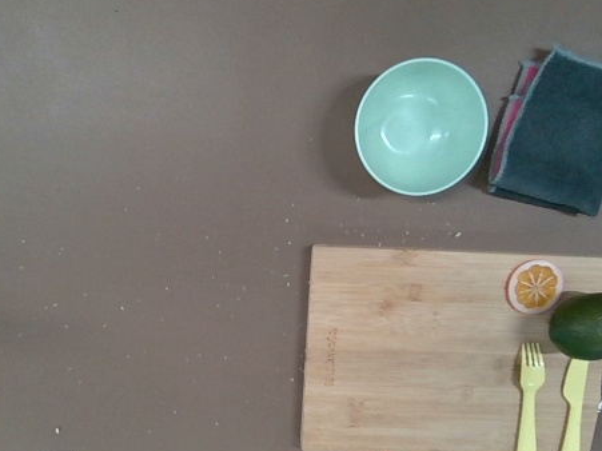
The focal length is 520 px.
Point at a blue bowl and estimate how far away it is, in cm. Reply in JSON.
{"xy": [419, 128], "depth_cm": 50.0}
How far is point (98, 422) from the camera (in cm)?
60.0
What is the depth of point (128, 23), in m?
0.50
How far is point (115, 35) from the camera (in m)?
0.50
